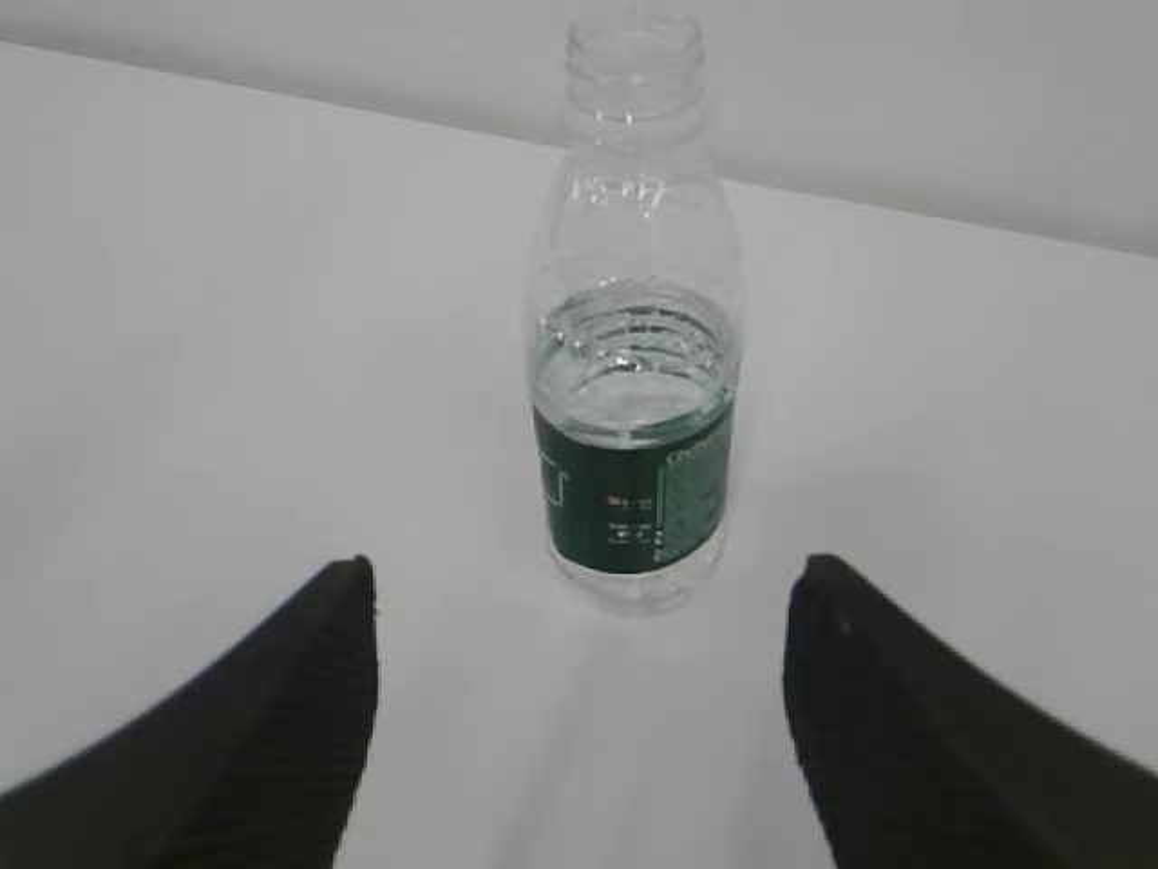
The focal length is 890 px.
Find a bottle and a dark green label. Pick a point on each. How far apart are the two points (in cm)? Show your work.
Bottle: pixel (634, 285), depth ≈ 21.7 cm
Dark green label: pixel (628, 511), depth ≈ 25.2 cm
Difference across the image ≈ 6.0 cm
Depth difference = 25.2 - 21.7 = 3.5 cm
Straight-line distance = sqrt(difference across the image^2 + depth difference^2) = sqrt(6.0^2 + 3.5^2) = 6.9 cm
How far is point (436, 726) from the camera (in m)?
0.266
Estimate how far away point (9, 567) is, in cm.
31.0
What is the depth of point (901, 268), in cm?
42.2
